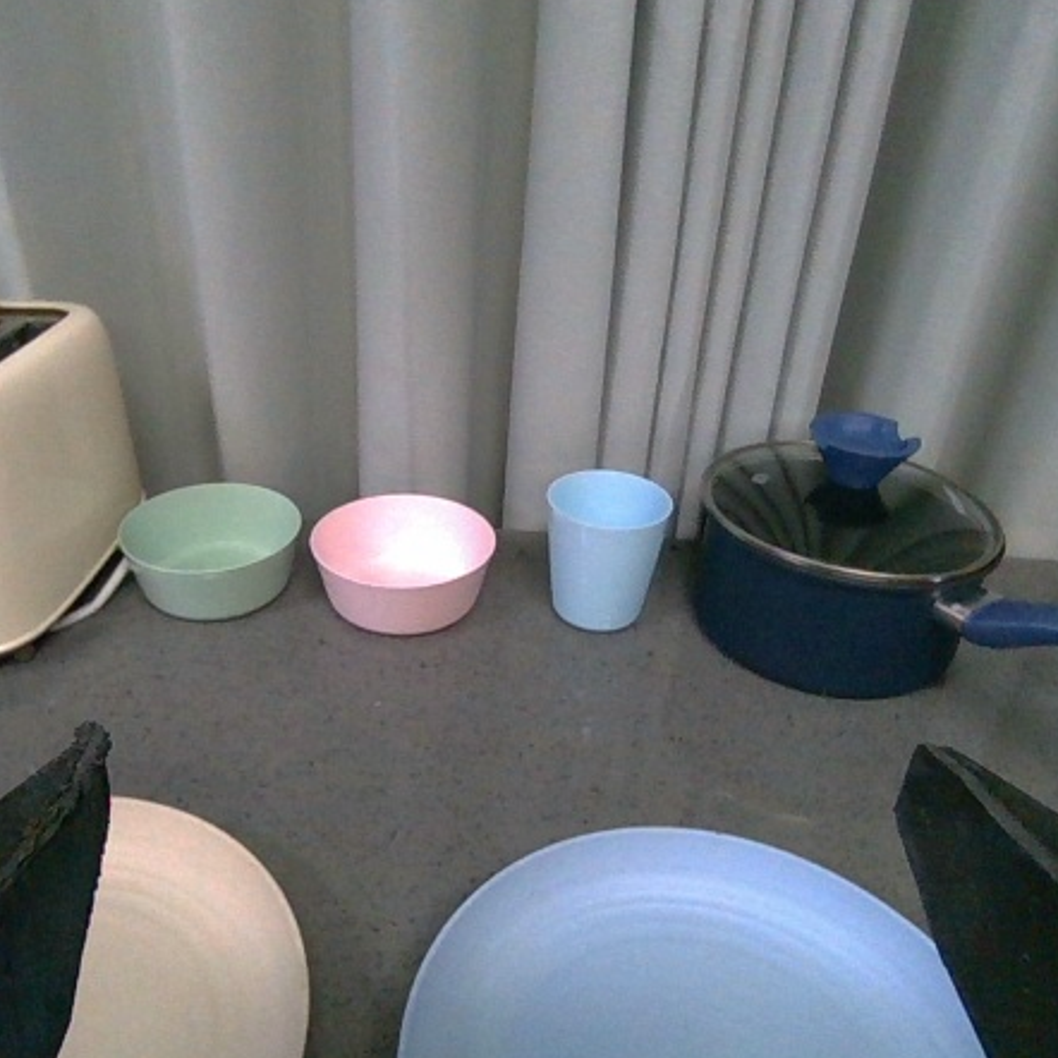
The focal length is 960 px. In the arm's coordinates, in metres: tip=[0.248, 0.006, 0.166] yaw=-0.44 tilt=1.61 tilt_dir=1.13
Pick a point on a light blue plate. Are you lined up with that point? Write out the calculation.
Light blue plate: pixel (666, 975)
Going straight down, the gripper lands: below the image
Error right in the image ≈ 0.084 m
Error up in the image ≈ 0.184 m
Image right, in the arm's axes = (cos(yaw), sin(yaw)) = (cos(-0.44), sin(-0.44)) = (0.905, -0.426)
Image up, in the arm's axes = (-sin(yaw), cos(yaw)) = (0.426, 0.905)
Move = error right × image right + error up × image up = 0.084 × (0.905, -0.426) + 0.184 × (0.426, 0.905) = (0.154, 0.131) m
New position = tip + move = (0.248, 0.006) + (0.154, 0.131) = (0.402, 0.137) m
Distance to move = √(0.154² + 0.131²) = 0.202 m
Lined up (within 0.02 m)? 0.202 ≥ 0.02, so no
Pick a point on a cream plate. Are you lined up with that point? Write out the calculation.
Cream plate: pixel (187, 1030)
Going straight down, the gripper lands: below the image
Error right in the image ≈ -0.103 m
Error up in the image ≈ 0.154 m
Image right, in the arm's axes = (cos(yaw), sin(yaw)) = (cos(-0.44), sin(-0.44)) = (0.905, -0.426)
Image up, in the arm's axes = (-sin(yaw), cos(yaw)) = (0.426, 0.905)
Move = error right × image right + error up × image up = -0.103 × (0.905, -0.426) + 0.154 × (0.426, 0.905) = (-0.028, 0.183) m
New position = tip + move = (0.248, 0.006) + (-0.028, 0.183) = (0.220, 0.189) m
Distance to move = √((-0.028)² + 0.183²) = 0.185 m
Lined up (within 0.02 m)? 0.185 ≥ 0.02, so no
